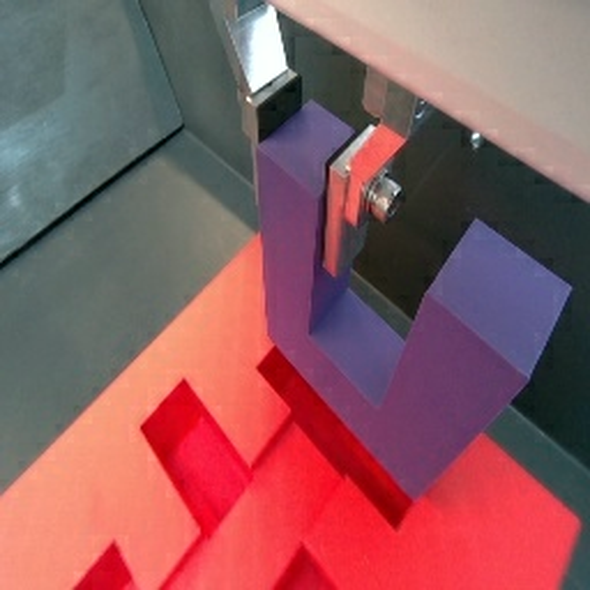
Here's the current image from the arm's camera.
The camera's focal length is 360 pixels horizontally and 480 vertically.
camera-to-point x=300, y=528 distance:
190 millimeters.
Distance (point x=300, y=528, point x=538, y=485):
123 millimeters.
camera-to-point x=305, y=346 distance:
189 millimeters.
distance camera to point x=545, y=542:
170 millimeters.
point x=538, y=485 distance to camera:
182 millimeters.
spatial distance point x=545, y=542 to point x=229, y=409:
168 millimeters.
